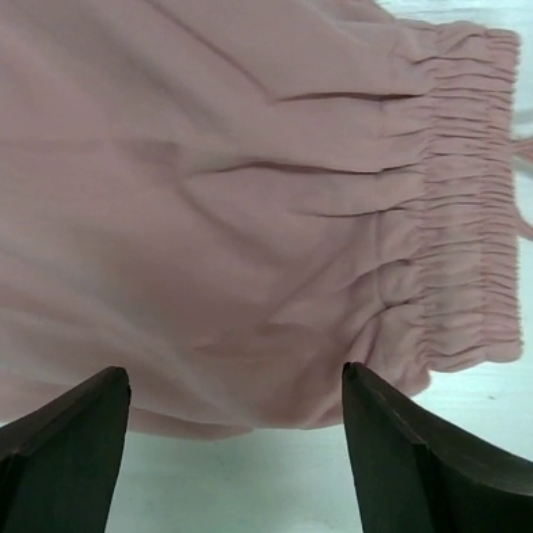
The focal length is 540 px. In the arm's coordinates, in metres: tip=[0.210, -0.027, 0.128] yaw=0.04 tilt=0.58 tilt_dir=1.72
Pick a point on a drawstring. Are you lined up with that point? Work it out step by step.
Drawstring: pixel (526, 149)
Where the gripper would land: (252, 307)
Gap right in the picture ≈ 0.111 m
Gap up in the picture ≈ 0.059 m
Picture right, in the arm's axes = (cos(yaw), sin(yaw)) = (cos(0.04), sin(0.04)) = (0.999, 0.040)
Picture up, in the arm's axes = (-sin(yaw), cos(yaw)) = (-0.040, 0.999)
Move = gap right × picture right + gap up × picture up = 0.111 × (0.999, 0.040) + 0.059 × (-0.040, 0.999) = (0.109, 0.063) m
Goal = tip + move = (0.210, -0.027) + (0.109, 0.063) = (0.319, 0.036) m
Distance to move = √(0.109² + 0.063²) = 0.126 m
Lined up (within 0.02 m)? 0.126 ≥ 0.02, so no
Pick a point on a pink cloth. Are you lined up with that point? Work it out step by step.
Pink cloth: pixel (231, 187)
Where the gripper would land: (252, 307)
Gap right in the picture ≈ -0.007 m
Gap up in the picture ≈ 0.046 m
Picture right, in the arm's axes = (cos(yaw), sin(yaw)) = (cos(0.04), sin(0.04)) = (0.999, 0.040)
Picture up, in the arm's axes = (-sin(yaw), cos(yaw)) = (-0.040, 0.999)
Move = gap right × picture right + gap up × picture up = -0.007 × (0.999, 0.040) + 0.046 × (-0.040, 0.999) = (-0.009, 0.046) m
Goal = tip + move = (0.210, -0.027) + (-0.009, 0.046) = (0.201, 0.019) m
Distance to move = √((-0.009)² + 0.046²) = 0.047 m
Lined up (within 0.02 m)? 0.047 ≥ 0.02, so no
